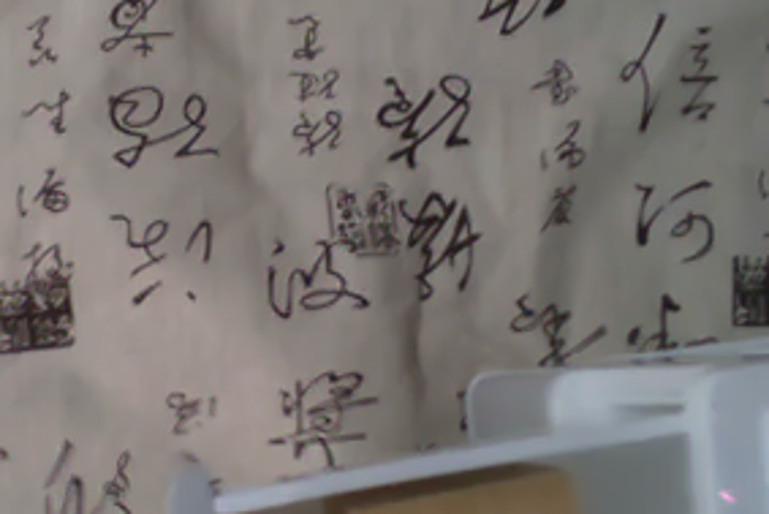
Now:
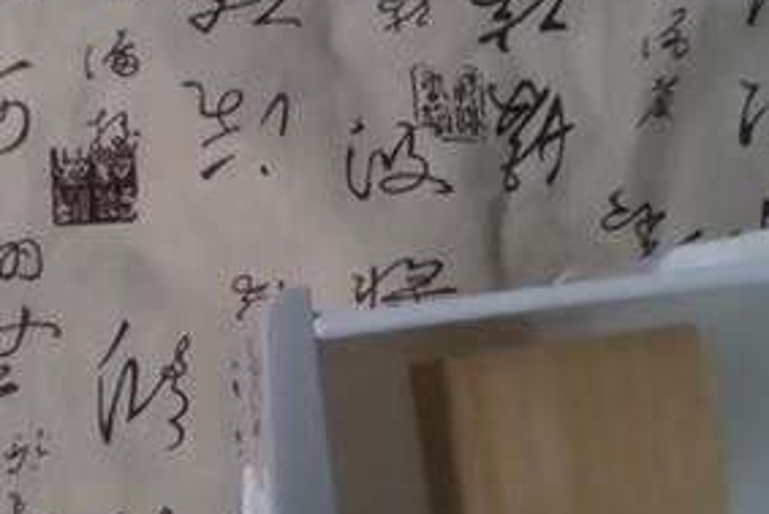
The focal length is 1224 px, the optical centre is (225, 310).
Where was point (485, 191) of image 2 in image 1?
[399, 303]
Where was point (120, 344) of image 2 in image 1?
[64, 463]
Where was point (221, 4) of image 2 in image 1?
[144, 139]
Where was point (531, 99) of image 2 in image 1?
[439, 211]
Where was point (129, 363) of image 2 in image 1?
[73, 480]
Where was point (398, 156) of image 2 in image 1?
[316, 273]
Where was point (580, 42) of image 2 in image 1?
[483, 156]
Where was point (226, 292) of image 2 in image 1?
[162, 408]
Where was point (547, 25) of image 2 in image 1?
[452, 142]
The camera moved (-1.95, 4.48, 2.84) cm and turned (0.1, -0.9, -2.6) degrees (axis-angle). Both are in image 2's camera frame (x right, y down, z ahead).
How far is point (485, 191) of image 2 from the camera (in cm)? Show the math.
Same point in image 1: (399, 303)
Lens distortion: small
With the camera's turn undone = (399, 303) rotated by (-0.1, 0.9, 2.6) degrees = (419, 313)
Parallax in y = 313 − 191 = 122 px
Pixels from centre = 313 − 310 = 3 px
Depth = (focal length × move down − pixels from centre × move ahead) / parallax = (1224 × 4.48 − 3 × 2.84) / 122 = (5483.52 − 8.52) / 122 = 5475 / 122 = 44.9 cm
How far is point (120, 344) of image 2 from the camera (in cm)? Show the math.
Same point in image 1: (64, 463)
Lens distortion: small
With the camera's turn undone = (64, 463) rotated by (-0.1, 0.9, 2.6) degrees = (77, 458)
Parallax in y = 458 − 344 = 114 px
Pixels from centre = 458 − 310 = 148 px
Depth = (focal length × move down − pixels from centre × move ahead) / parallax = (1224 × 4.48 − 148 × 2.84) / 114 = (5483.52 − 420.32) / 114 = 5063.2 / 114 = 44.4 cm
